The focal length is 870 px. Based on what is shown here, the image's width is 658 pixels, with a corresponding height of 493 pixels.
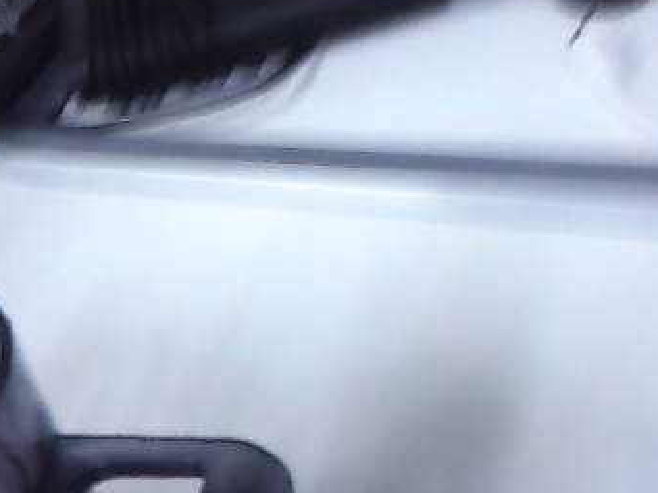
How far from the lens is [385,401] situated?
0.675 feet

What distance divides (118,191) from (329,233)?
3.36 inches

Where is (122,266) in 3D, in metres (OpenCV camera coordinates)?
(-0.063, 0.006, 0.268)

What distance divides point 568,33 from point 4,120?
0.681 ft

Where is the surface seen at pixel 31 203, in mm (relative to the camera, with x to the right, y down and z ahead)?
(-102, -15, 305)

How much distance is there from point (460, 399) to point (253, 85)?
160 millimetres

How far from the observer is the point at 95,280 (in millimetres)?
267

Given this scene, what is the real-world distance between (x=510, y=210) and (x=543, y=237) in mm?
14

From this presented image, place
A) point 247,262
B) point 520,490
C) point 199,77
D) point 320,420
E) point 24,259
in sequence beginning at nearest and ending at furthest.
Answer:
1. point 520,490
2. point 320,420
3. point 247,262
4. point 24,259
5. point 199,77

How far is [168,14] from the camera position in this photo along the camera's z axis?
1.037ft

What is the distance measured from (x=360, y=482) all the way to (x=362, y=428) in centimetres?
1.4

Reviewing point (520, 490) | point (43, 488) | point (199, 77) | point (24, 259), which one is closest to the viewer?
point (43, 488)

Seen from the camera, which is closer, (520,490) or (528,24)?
(520,490)

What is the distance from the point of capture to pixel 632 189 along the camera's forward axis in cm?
22.4

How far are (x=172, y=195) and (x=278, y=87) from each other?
0.059 meters

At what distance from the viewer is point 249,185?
277 millimetres

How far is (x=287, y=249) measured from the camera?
252 mm

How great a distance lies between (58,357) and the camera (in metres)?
0.248

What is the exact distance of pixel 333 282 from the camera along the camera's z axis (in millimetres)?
238

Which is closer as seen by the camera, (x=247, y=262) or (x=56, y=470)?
(x=56, y=470)

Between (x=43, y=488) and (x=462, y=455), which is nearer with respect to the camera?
(x=43, y=488)

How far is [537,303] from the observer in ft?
0.700

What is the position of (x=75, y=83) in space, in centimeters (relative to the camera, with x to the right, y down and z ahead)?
(-9.2, -6.0, 32.2)
